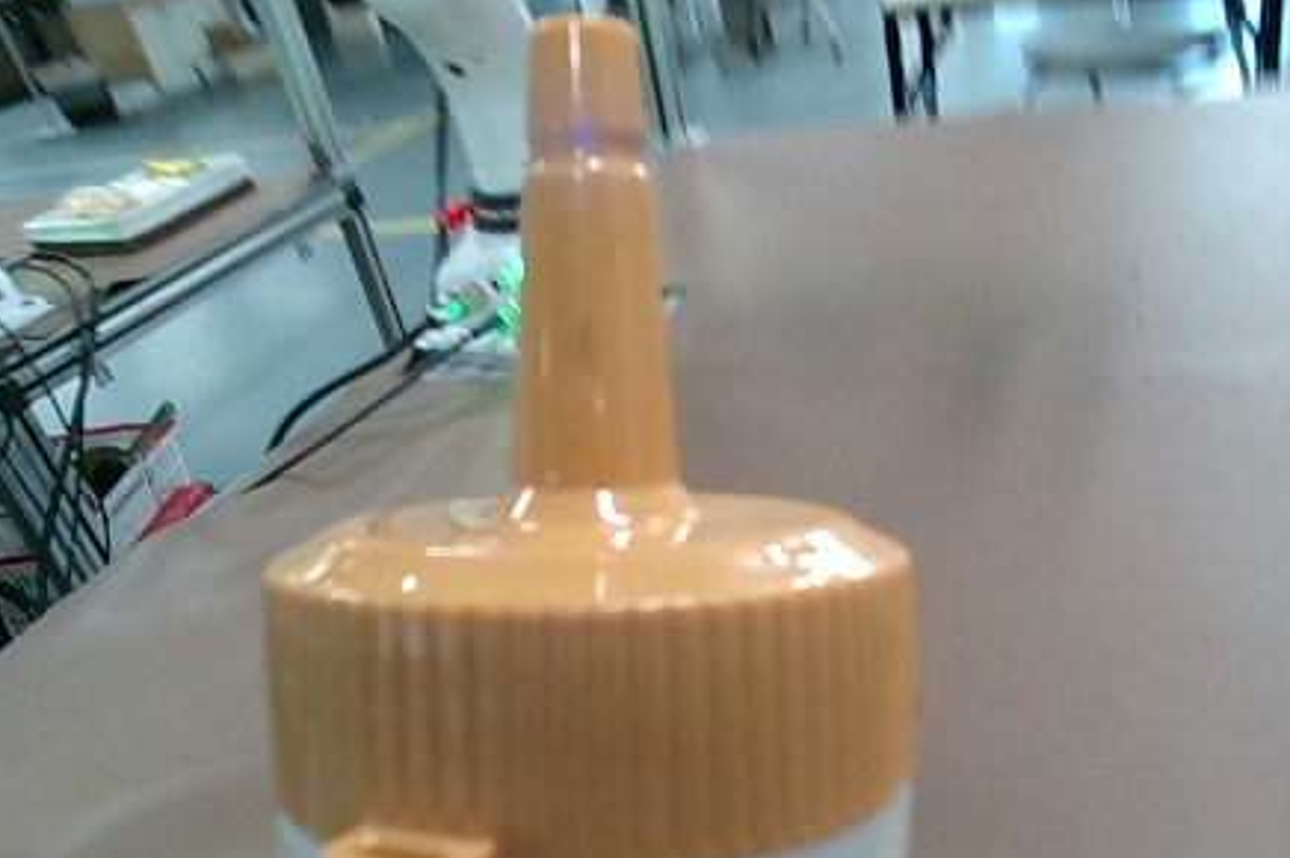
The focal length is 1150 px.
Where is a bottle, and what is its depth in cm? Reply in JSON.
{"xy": [599, 720], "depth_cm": 6.9}
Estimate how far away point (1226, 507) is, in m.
0.70
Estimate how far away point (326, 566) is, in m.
0.08
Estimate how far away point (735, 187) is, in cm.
141.9
